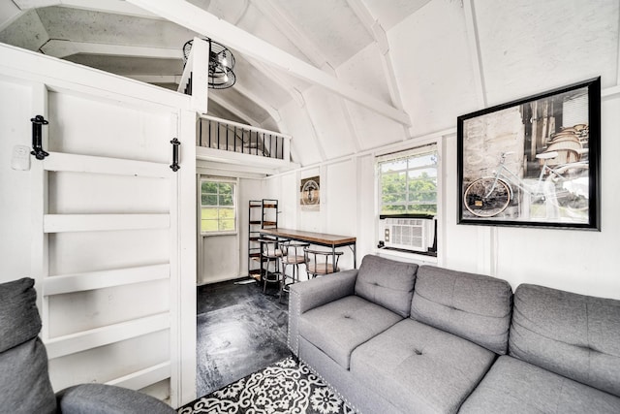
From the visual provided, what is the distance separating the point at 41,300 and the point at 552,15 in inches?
142

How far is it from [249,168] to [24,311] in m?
3.89

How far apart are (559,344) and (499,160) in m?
1.34

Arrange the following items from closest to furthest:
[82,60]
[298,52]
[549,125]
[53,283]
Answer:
[53,283] → [549,125] → [298,52] → [82,60]

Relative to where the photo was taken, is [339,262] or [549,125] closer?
[549,125]

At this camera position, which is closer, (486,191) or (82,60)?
(486,191)

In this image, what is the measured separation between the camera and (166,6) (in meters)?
1.19

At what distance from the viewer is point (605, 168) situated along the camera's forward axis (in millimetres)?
1484

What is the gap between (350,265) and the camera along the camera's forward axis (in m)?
3.35

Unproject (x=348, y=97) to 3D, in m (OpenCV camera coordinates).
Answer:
(0.33, -0.96, 1.98)

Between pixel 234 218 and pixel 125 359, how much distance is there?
350 cm

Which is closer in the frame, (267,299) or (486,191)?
(486,191)

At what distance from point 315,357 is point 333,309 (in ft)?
1.31

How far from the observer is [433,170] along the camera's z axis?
8.02ft

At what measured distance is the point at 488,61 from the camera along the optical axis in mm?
1858

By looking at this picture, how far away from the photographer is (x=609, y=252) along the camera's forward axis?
150 cm

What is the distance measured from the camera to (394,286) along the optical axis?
2117mm

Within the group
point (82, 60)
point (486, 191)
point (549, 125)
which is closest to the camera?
point (549, 125)

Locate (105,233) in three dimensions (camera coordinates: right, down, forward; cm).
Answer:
(-131, 17, 145)

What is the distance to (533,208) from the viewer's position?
174cm

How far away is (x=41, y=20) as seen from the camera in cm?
236

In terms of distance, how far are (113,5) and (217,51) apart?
1096 millimetres

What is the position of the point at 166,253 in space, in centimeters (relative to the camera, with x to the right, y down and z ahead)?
(-104, 33, 163)
